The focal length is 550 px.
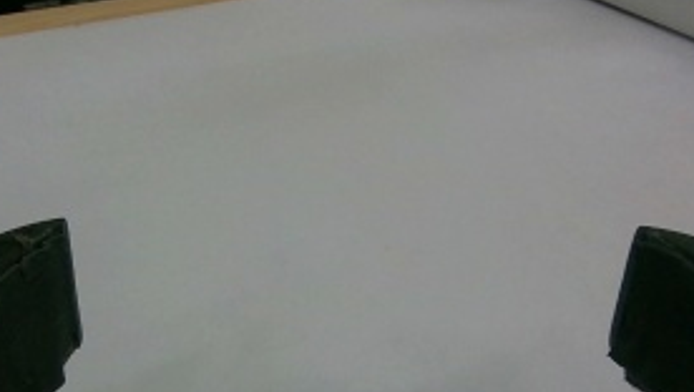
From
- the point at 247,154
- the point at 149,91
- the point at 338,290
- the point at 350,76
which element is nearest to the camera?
the point at 338,290

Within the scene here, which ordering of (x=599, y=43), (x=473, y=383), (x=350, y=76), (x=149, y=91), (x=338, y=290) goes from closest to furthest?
(x=473, y=383), (x=338, y=290), (x=149, y=91), (x=350, y=76), (x=599, y=43)

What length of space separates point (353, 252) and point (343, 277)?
0.014 m

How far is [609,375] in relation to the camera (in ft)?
0.603

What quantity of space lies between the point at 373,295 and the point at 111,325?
0.093 metres

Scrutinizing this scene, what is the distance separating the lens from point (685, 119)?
325 mm

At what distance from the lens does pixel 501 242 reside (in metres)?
0.230

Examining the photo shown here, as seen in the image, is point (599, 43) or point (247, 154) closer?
point (247, 154)

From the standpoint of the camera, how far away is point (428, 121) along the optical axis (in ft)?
0.984

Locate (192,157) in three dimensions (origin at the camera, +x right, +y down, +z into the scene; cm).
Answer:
(-7.4, -1.9, 25.8)

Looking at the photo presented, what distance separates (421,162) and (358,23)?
17.1 cm

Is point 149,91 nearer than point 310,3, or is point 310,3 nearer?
point 149,91

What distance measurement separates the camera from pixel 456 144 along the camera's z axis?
0.284 meters

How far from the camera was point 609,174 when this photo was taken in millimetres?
276

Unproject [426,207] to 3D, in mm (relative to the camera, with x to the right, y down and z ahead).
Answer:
(34, 5, 243)

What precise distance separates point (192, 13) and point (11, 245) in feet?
1.174

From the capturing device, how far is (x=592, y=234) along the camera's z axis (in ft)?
0.784

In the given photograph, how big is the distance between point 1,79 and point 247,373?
24.7 centimetres

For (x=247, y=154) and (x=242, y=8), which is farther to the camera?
(x=242, y=8)

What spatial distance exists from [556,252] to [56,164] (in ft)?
0.733

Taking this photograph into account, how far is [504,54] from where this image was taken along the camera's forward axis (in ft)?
1.232

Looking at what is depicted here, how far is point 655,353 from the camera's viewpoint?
0.087m

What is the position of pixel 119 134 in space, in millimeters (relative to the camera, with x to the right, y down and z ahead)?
(-115, -31, 267)
